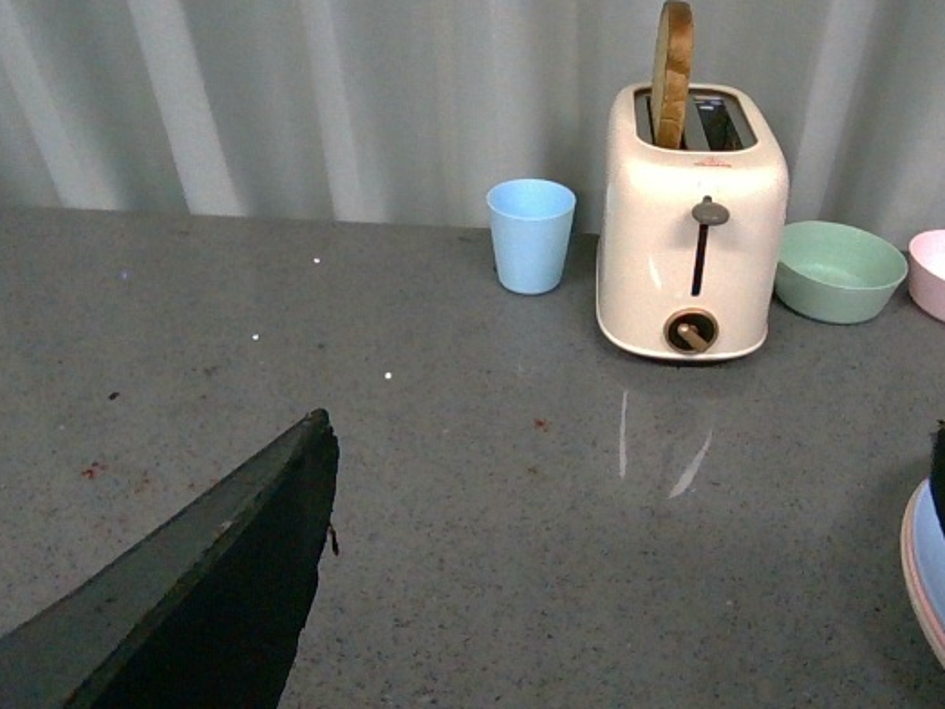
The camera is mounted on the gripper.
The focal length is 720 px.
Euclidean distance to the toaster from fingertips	38.7 centimetres.
